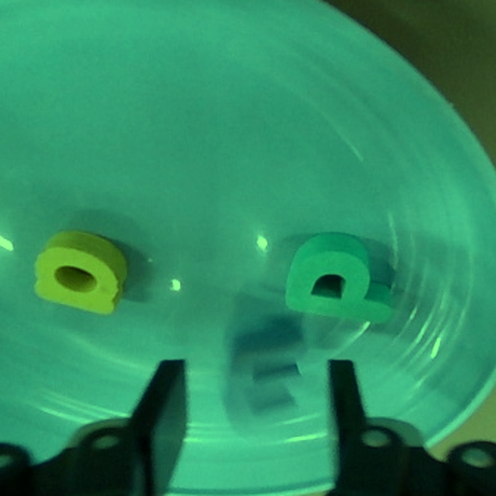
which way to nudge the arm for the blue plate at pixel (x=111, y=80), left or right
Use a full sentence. To center on the blue plate at pixel (x=111, y=80), the arm must translate left.
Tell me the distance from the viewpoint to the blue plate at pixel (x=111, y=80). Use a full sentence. From the viewpoint of this photo, the blue plate at pixel (x=111, y=80) is 133 mm away.
